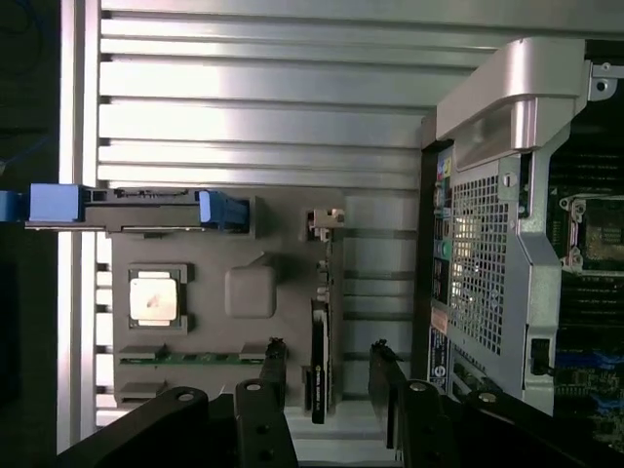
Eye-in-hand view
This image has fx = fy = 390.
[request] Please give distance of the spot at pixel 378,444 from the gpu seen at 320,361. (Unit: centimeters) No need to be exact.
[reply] The distance is about 15 cm.
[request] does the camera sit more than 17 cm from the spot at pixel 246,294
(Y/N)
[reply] Y
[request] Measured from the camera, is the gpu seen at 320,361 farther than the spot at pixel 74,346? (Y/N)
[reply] N
